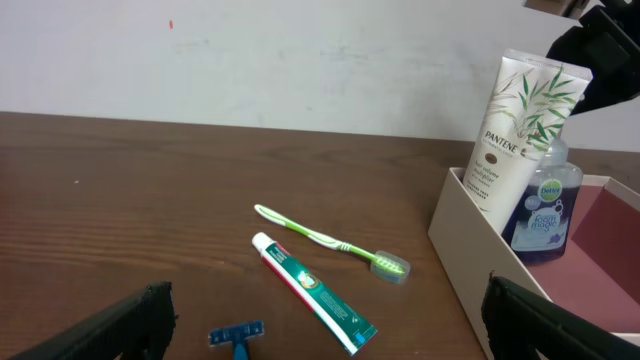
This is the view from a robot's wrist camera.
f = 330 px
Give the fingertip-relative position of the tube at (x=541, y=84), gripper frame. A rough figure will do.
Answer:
17 cm to the right, 3 cm up and 18 cm forward
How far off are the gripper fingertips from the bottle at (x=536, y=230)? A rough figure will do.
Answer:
30 cm
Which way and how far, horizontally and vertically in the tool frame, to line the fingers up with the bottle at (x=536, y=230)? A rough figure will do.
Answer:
21 cm to the right and 11 cm down
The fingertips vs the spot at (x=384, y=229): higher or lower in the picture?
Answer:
lower
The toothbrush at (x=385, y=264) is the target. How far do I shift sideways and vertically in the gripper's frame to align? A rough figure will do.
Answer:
6 cm to the right and 14 cm down
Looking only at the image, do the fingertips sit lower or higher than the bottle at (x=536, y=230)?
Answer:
lower
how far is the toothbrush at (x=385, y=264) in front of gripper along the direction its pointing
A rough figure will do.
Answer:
18 cm
